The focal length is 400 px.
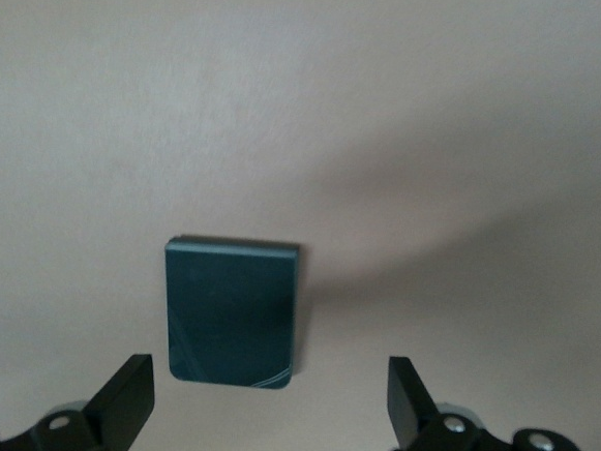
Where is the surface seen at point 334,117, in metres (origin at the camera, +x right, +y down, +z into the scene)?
(0.018, -0.057, 0.210)

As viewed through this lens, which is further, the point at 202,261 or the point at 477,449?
the point at 202,261

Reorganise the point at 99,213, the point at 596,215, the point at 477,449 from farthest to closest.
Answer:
the point at 99,213 > the point at 596,215 > the point at 477,449

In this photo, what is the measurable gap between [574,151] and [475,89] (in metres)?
0.06

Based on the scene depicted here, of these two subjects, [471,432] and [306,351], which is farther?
[306,351]

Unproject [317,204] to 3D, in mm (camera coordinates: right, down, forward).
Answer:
(9, -12, 220)

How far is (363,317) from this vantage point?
0.23 m

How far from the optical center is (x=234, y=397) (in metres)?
0.25

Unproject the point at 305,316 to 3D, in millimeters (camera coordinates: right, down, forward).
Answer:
(3, 53, 234)

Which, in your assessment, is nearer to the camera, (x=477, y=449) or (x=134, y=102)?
(x=477, y=449)

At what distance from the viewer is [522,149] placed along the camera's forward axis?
0.20 m

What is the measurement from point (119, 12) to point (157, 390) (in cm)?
22.1

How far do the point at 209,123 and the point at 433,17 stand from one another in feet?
0.42

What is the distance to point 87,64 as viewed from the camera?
0.21m

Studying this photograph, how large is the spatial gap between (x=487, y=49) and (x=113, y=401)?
0.718 feet

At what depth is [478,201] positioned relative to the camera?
0.695 ft

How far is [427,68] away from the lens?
20.1 cm

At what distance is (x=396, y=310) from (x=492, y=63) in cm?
13.9

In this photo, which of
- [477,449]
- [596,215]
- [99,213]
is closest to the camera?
[477,449]

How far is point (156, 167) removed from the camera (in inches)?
8.80

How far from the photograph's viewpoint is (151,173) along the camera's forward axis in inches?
8.84

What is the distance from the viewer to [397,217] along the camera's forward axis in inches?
8.56

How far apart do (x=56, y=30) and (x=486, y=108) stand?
0.760ft
